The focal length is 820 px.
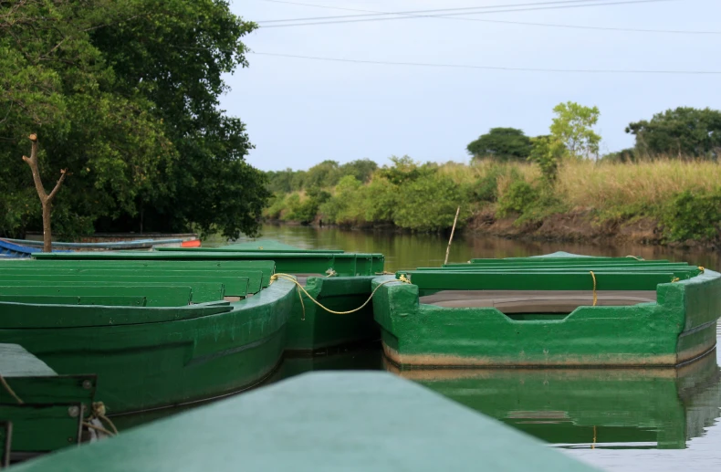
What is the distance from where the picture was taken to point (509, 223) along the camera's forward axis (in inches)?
1759

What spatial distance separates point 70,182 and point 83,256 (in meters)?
9.42

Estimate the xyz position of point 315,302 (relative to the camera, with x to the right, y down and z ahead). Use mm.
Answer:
(-544, 803, 9906)

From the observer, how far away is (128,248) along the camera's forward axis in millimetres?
17109

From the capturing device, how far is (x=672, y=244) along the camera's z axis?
32.4 metres

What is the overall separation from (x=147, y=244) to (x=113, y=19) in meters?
7.82

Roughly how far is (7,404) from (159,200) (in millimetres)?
22354

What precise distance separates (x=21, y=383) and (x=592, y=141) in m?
52.2

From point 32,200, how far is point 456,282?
1139cm

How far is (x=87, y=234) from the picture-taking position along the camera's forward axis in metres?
21.6

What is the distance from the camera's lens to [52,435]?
3.67m

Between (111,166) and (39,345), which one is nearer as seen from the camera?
(39,345)

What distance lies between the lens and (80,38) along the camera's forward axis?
63.5 feet

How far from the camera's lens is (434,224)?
4728 cm

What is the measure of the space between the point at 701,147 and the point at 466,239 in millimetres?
25867

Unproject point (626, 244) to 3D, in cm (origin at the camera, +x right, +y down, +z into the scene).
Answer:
(1140, 35, 3525)

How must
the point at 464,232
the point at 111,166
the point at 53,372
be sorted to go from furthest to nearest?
the point at 464,232, the point at 111,166, the point at 53,372

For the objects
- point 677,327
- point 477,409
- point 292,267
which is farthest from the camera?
point 292,267

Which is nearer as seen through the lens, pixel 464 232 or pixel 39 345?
pixel 39 345

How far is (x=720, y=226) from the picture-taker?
3158 centimetres

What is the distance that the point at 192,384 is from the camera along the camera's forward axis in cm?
725

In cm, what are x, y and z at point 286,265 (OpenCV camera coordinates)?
(-105, 41, 1164)

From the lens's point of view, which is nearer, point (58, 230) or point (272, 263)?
point (272, 263)
